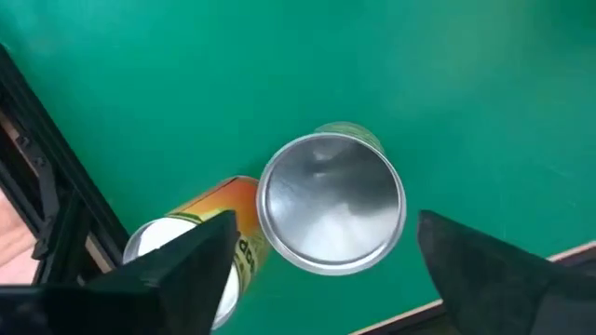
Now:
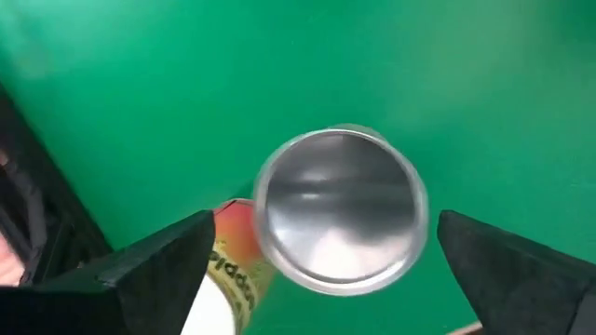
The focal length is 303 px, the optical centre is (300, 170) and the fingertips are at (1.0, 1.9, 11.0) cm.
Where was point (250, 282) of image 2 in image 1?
[250, 247]
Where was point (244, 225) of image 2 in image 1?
[245, 201]
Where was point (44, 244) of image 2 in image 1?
[56, 213]
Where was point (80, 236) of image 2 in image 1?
[89, 206]
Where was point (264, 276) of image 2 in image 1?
[264, 245]
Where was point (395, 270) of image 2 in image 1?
[377, 253]
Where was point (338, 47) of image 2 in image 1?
[338, 44]
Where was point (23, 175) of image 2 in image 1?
[34, 149]
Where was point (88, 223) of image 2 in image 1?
[93, 193]
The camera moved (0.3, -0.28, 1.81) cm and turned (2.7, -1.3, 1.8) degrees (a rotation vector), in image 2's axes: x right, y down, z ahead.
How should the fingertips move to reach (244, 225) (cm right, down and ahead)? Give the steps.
Same point in image 1: (245, 201)
Lens distortion: small
Corrected for the turn = (245, 201) rotated by (-2.7, 1.3, -1.8) degrees = (253, 217)
Shift in x = 253 - 244 = 9 px, too small to triangulate
Depth by eye: about 18.3 cm
Right of the camera = (x - centre x) * depth / focal length = (244 - 300) * 18.3 / 303 = -3.4 cm
Down from the camera = (y - centre y) * depth / focal length = (225 - 170) * 18.3 / 303 = 3.3 cm
From the fingertips = (right, down, depth) - fingertips = (-3.4, 3.3, 18.3) - (1.0, 1.9, 11.0) = (-4.4, 1.4, 7.3) cm
Would the fingertips close on that exact spot? no
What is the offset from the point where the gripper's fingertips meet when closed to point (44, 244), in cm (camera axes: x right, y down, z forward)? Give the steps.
Same point in image 1: (56, 213)
Lens distortion: small
Corrected for the turn = (56, 213) rotated by (-2.7, 1.3, -1.8) degrees = (67, 234)
Shift in x = 67 - 44 = 23 px
Pixels from centre = 67 - 300 = -233 px
Depth = (focal length * move right - pixels from centre * move ahead) / shift = (303 * 0.3 - (-233) * 1.81) / 23 = (90.9 - (-421.73)) / 23 = 512.63 / 23 = 22.3 cm
Right of the camera: about -19.2 cm
Down from the camera: about 5.5 cm
From the fingertips = (right, down, depth) - fingertips = (-19.2, 5.5, 22.3) - (1.0, 1.9, 11.0) = (-20.2, 3.6, 11.3) cm
Would the fingertips close on that exact spot? no
